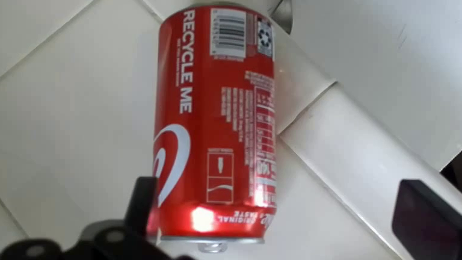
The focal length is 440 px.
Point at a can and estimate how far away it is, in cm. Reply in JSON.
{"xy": [213, 120], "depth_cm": 21.1}
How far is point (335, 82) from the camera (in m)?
0.274
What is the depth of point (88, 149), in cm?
28.4
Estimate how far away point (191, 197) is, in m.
0.205
